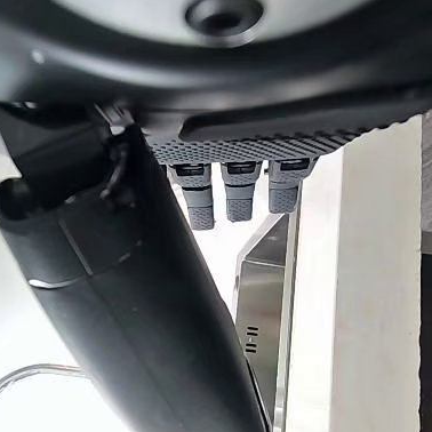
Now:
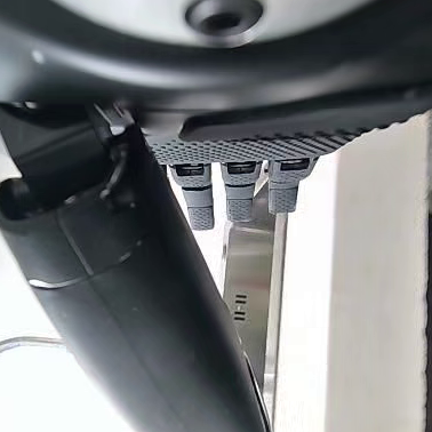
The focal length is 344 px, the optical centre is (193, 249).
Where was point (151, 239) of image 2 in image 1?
on the gripper
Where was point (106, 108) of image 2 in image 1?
on the gripper
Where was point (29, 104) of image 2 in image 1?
on the gripper
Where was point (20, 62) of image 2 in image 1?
on the gripper
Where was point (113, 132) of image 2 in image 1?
on the gripper
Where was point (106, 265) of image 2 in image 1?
on the gripper
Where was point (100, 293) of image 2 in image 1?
on the gripper
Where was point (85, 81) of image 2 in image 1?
on the gripper
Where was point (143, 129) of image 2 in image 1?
on the gripper
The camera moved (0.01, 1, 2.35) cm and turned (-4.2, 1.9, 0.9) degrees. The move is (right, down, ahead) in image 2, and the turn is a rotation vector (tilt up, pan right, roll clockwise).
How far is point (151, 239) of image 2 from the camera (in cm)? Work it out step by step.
In image 1: it moves with the camera, so can't triangulate
Depth ≈ 6.4 cm
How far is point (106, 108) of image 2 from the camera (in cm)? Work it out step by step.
In image 1: it moves with the camera, so can't triangulate
Depth ≈ 5.7 cm
